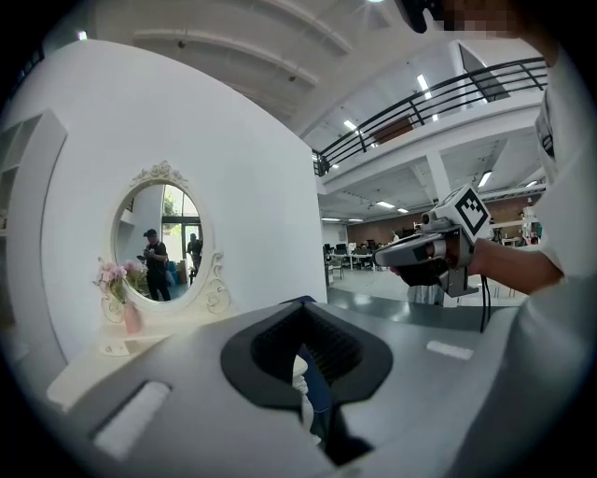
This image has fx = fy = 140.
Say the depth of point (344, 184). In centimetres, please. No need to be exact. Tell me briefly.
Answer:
I'd say 295 centimeters.
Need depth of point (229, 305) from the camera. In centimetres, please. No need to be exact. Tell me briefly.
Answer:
I'd say 62 centimeters.
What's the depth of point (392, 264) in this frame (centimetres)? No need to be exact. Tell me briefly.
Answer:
I'd estimate 17 centimeters.
